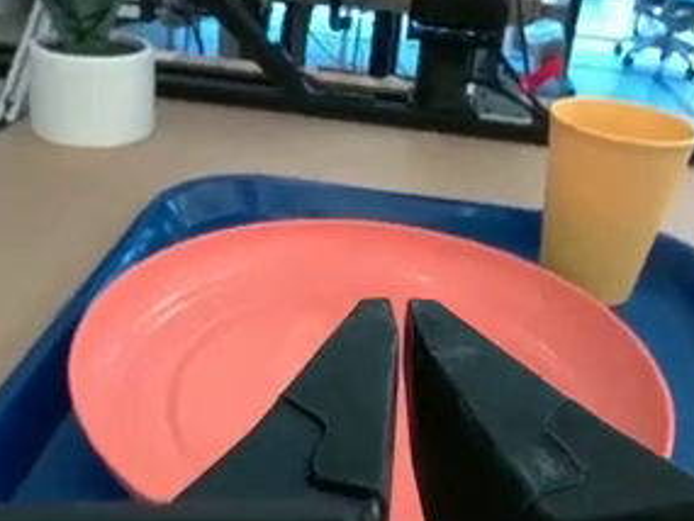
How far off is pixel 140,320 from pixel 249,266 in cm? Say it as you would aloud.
eight centimetres
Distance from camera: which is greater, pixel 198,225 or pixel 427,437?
pixel 198,225
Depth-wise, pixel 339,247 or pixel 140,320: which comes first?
pixel 140,320
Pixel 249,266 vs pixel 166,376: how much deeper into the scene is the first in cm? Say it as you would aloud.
eight centimetres
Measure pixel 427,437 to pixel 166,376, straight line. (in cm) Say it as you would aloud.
twenty-eight centimetres
